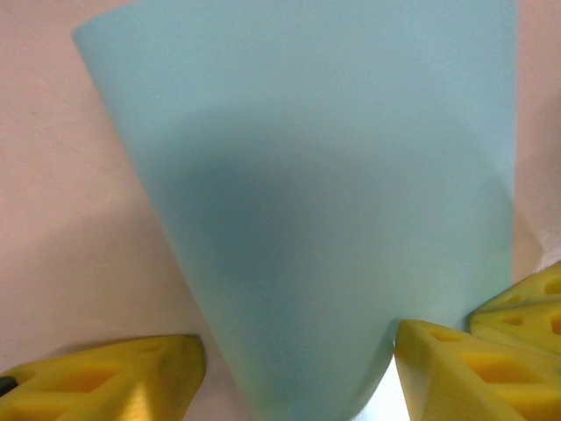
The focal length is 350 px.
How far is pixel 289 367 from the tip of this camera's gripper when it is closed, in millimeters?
10

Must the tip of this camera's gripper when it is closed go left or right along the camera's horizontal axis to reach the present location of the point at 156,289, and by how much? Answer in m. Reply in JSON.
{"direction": "left", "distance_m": 0.032}

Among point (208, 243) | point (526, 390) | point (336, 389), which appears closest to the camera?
point (526, 390)

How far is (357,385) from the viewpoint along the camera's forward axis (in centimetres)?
10.6

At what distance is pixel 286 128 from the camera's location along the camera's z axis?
7.5 centimetres

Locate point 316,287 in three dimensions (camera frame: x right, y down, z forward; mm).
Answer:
(9, 20, 90)

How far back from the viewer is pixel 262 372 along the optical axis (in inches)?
3.74

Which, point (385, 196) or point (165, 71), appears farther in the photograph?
point (385, 196)

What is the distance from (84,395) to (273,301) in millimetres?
44

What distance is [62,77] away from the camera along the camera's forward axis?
0.208 feet

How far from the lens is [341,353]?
100 mm

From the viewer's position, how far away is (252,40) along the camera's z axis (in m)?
0.067

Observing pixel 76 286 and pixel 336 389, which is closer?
pixel 76 286

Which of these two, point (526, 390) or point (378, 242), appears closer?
point (526, 390)

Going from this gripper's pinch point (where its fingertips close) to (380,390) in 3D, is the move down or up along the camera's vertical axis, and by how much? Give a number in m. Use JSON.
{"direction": "down", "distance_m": 0.024}

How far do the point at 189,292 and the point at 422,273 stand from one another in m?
0.066

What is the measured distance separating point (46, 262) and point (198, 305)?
0.035m

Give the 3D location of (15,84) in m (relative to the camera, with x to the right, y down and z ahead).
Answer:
(-0.048, -0.023, 0.062)

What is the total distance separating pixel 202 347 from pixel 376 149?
0.222ft

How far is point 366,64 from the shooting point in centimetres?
7.5

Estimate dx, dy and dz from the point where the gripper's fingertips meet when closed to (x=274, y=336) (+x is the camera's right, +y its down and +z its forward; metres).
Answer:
(-0.003, -0.001, -0.002)

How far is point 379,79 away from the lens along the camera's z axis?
0.077 m

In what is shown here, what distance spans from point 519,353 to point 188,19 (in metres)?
0.093

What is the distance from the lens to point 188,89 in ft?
0.223

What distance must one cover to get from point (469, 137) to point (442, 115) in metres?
0.011

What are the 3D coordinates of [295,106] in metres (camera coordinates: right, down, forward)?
(0.003, -0.022, 0.074)

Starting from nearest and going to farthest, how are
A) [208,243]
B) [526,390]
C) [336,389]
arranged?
1. [526,390]
2. [208,243]
3. [336,389]
